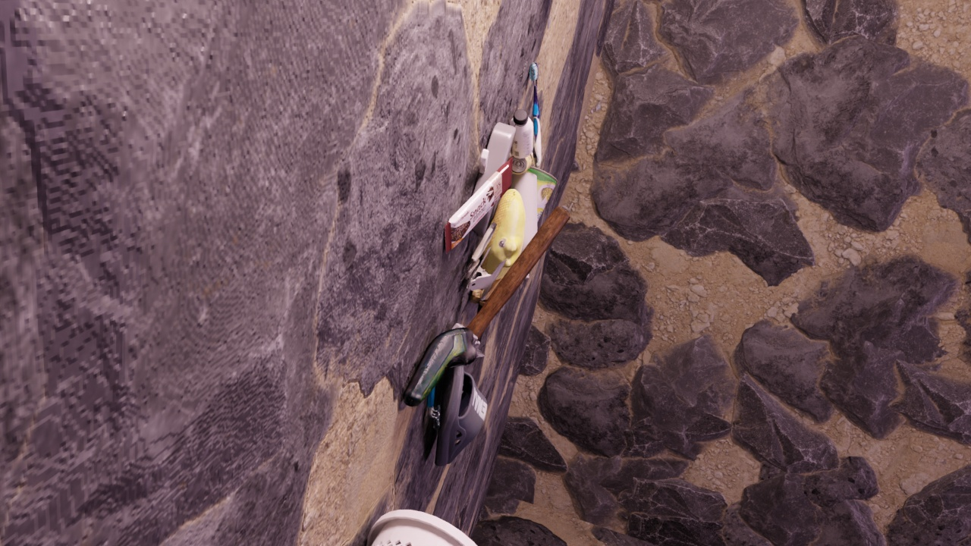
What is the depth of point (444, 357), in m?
0.940
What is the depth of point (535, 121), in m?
1.228
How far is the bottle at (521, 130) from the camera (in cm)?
116.2
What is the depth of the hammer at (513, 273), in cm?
120.2
